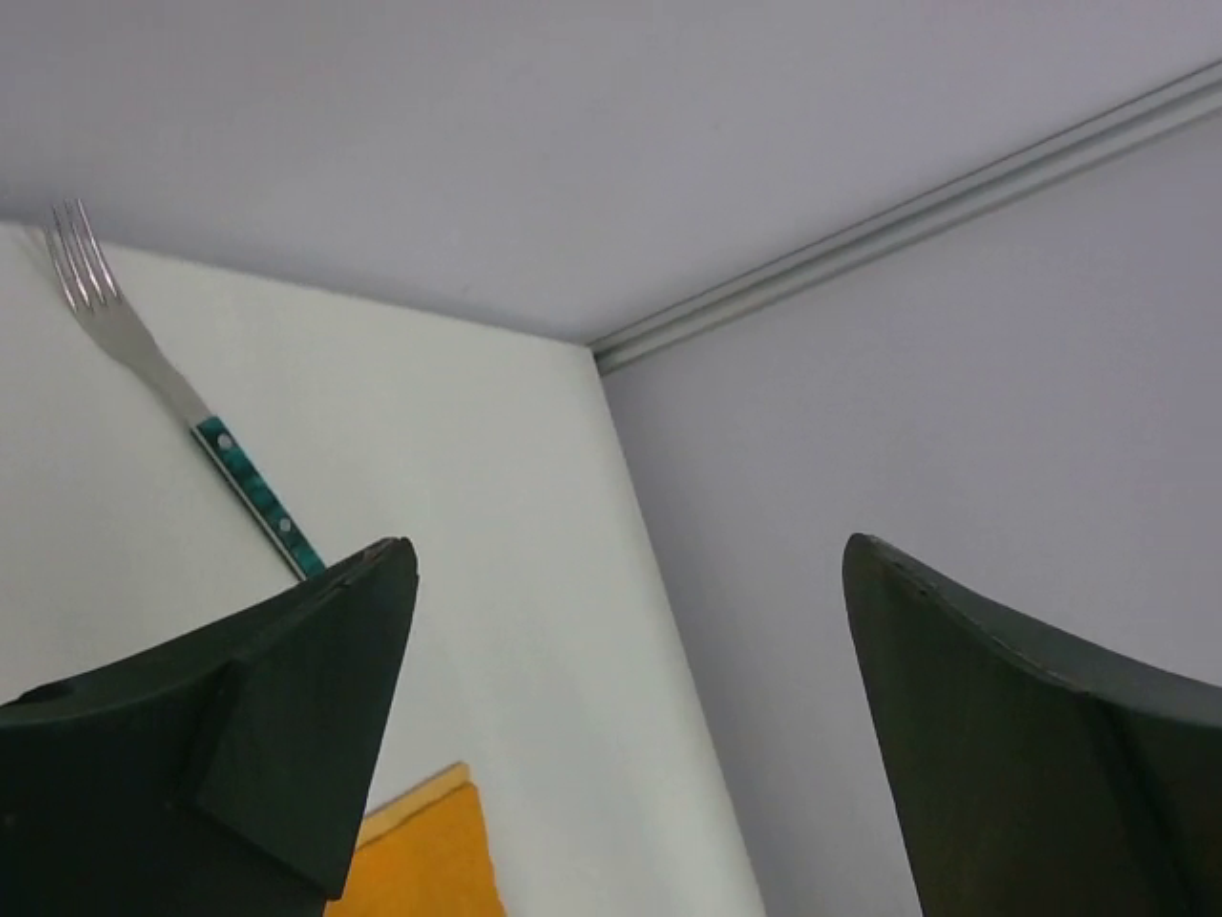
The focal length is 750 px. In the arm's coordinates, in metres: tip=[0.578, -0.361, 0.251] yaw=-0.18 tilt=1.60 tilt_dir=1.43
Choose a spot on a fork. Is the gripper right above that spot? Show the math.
Fork: at (100, 306)
Spot straight below the gripper: (33, 770)
Gap right in the image ≈ -0.068 m (as if seen from straight overhead; perspective puts the point's pixel right of the landing spot)
Gap up in the image ≈ 0.169 m
Image right, in the arm's axes = (cos(yaw), sin(yaw)) = (cos(-0.18), sin(-0.18)) = (0.984, -0.179)
Image up, in the arm's axes = (-sin(yaw), cos(yaw)) = (0.179, 0.984)
Move = gap right × image right + gap up × image up = -0.068 × (0.984, -0.179) + 0.169 × (0.179, 0.984) = (-0.037, 0.178) m
Target = tip + move = (0.578, -0.361) + (-0.037, 0.178) = (0.541, -0.183) m
Length of the move = √((-0.037)² + 0.178²) = 0.182 m
Lined up (within 0.02 m)? 0.182 ≥ 0.02, so no
